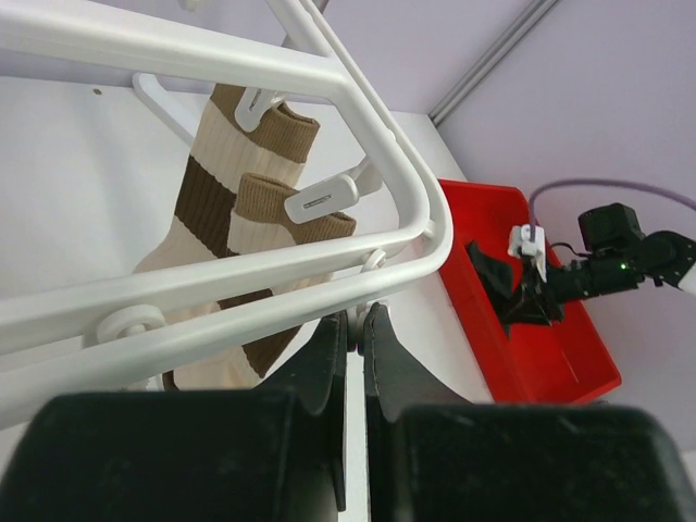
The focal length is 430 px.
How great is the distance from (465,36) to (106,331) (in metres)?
0.919

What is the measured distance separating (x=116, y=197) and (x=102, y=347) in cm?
48.9

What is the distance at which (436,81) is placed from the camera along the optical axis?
0.934 meters

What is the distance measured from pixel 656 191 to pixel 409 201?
779 mm

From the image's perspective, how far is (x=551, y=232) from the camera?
2.938 ft

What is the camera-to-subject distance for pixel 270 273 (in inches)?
4.70

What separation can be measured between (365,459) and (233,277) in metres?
0.470

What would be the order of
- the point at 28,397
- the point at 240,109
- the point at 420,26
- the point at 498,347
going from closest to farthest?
the point at 28,397
the point at 240,109
the point at 498,347
the point at 420,26

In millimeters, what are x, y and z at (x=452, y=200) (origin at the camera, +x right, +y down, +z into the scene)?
(200, -123, 854)

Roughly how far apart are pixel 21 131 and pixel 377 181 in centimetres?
50.7

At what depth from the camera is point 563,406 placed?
0.111 feet

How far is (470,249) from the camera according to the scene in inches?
30.13

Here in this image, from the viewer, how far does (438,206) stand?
0.548ft

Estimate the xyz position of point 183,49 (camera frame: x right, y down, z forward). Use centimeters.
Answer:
(-5.3, -6.6, 13.0)

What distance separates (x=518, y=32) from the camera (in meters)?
0.864

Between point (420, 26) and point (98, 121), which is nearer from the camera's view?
point (98, 121)

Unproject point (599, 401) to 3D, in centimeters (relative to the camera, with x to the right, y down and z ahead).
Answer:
(1.9, 1.1, 3.3)

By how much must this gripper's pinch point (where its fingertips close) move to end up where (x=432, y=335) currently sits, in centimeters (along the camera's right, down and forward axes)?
(12.5, 9.9, 53.3)

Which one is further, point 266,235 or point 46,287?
point 46,287

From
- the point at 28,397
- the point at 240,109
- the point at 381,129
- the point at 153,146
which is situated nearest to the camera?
the point at 28,397

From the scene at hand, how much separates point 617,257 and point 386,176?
1.734ft

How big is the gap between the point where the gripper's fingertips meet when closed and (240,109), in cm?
14.4

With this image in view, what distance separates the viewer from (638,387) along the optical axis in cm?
80.7

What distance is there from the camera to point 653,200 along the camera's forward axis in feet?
2.470

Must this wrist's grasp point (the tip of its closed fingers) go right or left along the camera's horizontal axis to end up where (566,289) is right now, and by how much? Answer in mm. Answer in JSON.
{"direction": "right", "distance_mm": 307}

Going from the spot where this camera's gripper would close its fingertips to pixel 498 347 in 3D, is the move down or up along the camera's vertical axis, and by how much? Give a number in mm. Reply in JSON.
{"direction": "down", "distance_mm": 117}
